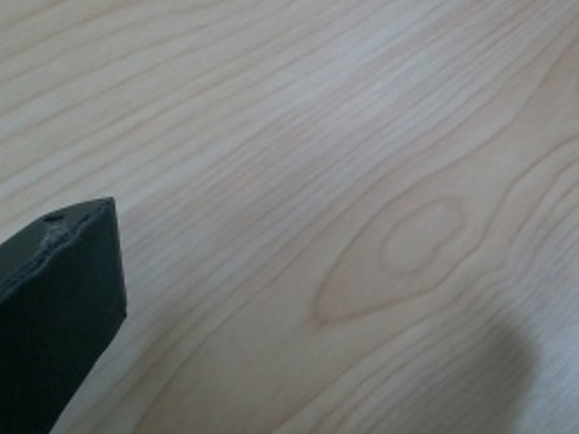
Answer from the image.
pixel <82, 175> distance from lens - 123 millimetres
pixel <263, 105> distance from lens - 131 millimetres
pixel <130, 403> distance from lens - 103 millimetres
pixel <562, 227> distance from lens - 117 millimetres
